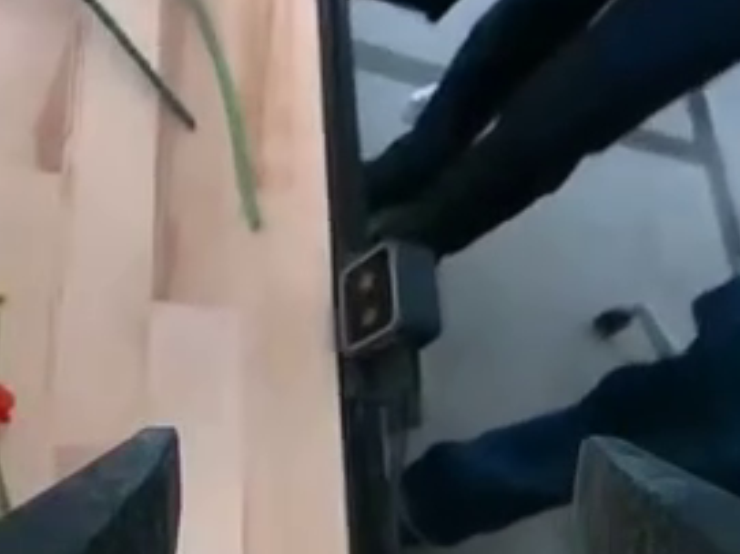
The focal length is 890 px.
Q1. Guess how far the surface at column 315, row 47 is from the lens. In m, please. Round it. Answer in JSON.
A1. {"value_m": 0.51}

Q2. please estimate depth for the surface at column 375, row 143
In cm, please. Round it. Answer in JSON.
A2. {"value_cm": 170}

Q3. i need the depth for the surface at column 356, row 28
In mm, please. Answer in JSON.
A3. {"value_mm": 1801}

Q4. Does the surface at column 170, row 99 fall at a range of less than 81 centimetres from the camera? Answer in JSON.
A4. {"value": true}

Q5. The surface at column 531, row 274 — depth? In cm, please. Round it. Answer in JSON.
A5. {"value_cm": 177}

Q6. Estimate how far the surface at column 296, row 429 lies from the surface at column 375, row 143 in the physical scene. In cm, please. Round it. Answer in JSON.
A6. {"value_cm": 133}

